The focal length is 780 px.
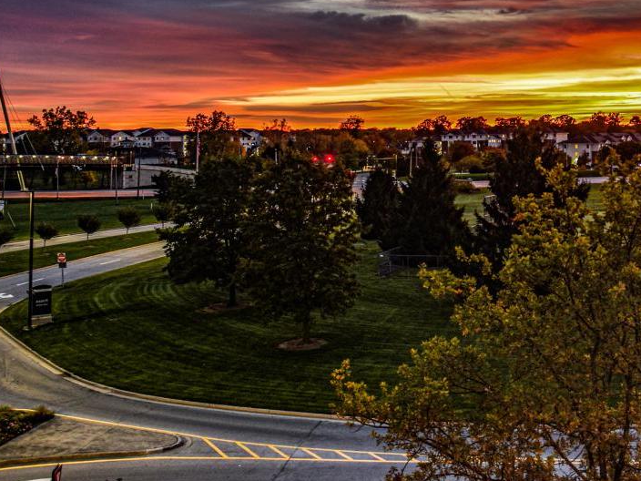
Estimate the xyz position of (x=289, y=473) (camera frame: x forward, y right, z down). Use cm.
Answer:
(2439, -87, 710)

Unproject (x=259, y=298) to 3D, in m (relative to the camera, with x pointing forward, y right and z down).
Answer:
(39.47, -2.90, 2.84)

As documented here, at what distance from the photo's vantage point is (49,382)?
121 ft

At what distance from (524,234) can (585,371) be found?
277cm

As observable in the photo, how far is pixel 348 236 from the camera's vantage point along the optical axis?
129 feet

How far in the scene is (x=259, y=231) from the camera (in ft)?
133

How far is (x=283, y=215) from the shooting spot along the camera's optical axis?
131 ft

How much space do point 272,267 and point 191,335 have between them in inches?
274

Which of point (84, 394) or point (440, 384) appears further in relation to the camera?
point (84, 394)

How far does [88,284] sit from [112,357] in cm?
1977

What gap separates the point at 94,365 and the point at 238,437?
13.0 m

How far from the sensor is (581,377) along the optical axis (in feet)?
44.3

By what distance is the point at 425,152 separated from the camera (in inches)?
2371

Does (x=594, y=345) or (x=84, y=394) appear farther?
(x=84, y=394)

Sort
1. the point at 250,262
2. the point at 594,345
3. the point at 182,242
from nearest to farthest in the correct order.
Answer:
the point at 594,345
the point at 250,262
the point at 182,242

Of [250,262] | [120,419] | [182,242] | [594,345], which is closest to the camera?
[594,345]

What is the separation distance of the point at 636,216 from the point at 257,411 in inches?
808

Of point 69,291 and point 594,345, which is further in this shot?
point 69,291

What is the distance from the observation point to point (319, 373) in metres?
34.9

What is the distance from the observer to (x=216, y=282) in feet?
158

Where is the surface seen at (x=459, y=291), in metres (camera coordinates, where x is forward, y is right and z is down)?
(14.39, 2.59, 0.97)

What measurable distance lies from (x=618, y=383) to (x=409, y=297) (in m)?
21.0

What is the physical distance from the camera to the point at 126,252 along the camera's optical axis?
74374 millimetres
